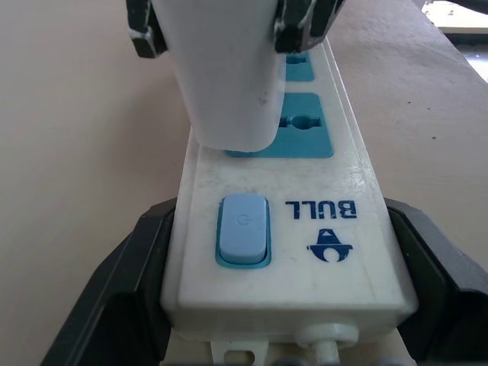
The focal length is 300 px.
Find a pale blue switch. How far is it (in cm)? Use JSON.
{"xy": [242, 229], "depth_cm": 7.4}
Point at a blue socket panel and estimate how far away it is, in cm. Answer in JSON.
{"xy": [304, 130], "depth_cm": 10.3}
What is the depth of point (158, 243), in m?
0.073
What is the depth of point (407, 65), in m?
0.190
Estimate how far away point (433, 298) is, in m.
0.064
